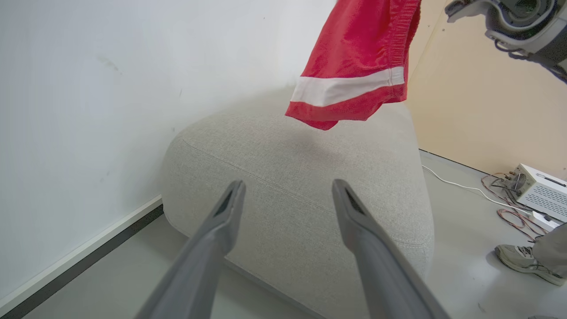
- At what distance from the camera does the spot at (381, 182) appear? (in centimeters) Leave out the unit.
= 40.8
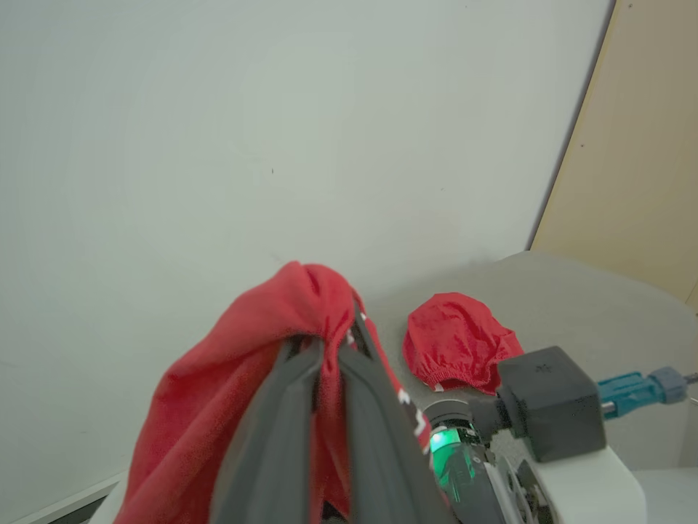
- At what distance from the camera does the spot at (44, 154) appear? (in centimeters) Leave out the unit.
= 38.2
